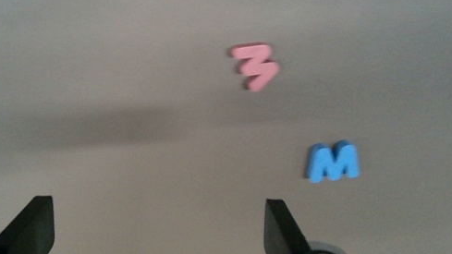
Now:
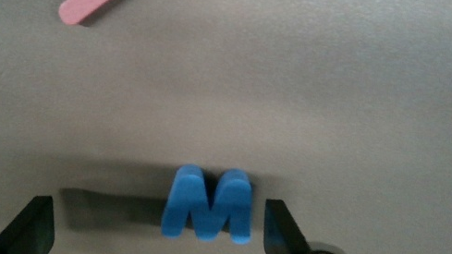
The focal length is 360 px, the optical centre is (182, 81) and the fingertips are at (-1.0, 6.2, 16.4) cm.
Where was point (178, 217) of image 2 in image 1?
[320, 171]
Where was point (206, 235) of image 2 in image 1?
[334, 177]
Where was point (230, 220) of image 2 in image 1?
[347, 167]
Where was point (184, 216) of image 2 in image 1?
[323, 170]
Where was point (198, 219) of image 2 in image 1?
[329, 170]
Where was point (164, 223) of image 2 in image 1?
[313, 176]
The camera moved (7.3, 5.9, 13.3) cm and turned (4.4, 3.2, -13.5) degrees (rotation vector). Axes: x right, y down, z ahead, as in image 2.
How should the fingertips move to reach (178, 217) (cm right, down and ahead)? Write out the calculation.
Same point in image 1: (320, 171)
Lens distortion: small
Corrected for the turn = (320, 171) rotated by (-4.4, -3.2, 13.5) degrees = (273, 227)
Parallax in x = 273 - 178 = 95 px
Pixels from centre = 273 - 182 = 91 px
Depth = (focal length * move right - pixels from centre * move ahead) / parallax = (360 * 7.3 - 91 * 13.3) / 95 = (2628 - 1210.3) / 95 = 1417.7 / 95 = 14.9 cm
Right of the camera = (x - centre x) * depth / focal length = (178 - 182) * 14.9 / 360 = -0.2 cm
Down from the camera = (y - centre y) * depth / focal length = (217 - 81) * 14.9 / 360 = 5.6 cm
From the fingertips = (right, down, depth) - fingertips = (-0.2, 5.6, 14.9) - (-1.0, 6.2, 16.4) = (0.8, -0.6, -1.5) cm
Would closing now pinch that exact spot? yes
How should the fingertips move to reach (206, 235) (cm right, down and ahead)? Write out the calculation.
Same point in image 1: (334, 177)
Lens distortion: small
Corrected for the turn = (334, 177) rotated by (-4.4, -3.2, 13.5) degrees = (285, 236)
Parallax in x = 285 - 206 = 79 px
Pixels from centre = 285 - 182 = 103 px
Depth = (focal length * move right - pixels from centre * move ahead) / parallax = (360 * 7.3 - 103 * 13.3) / 79 = (2628 - 1369.9) / 79 = 1258.1 / 79 = 15.9 cm
Right of the camera = (x - centre x) * depth / focal length = (206 - 182) * 15.9 / 360 = 1.1 cm
Down from the camera = (y - centre y) * depth / focal length = (235 - 81) * 15.9 / 360 = 6.8 cm
From the fingertips = (right, down, depth) - fingertips = (1.1, 6.8, 15.9) - (-1.0, 6.2, 16.4) = (2.1, 0.6, -0.5) cm
Would closing now pinch that exact spot? maybe
